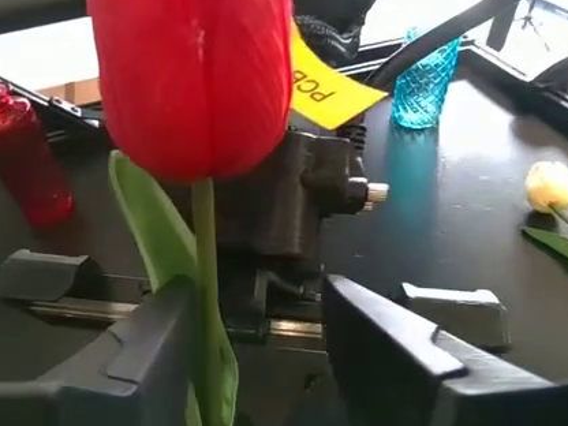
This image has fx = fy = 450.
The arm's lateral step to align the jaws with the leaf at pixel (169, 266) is 0.9 inches left.
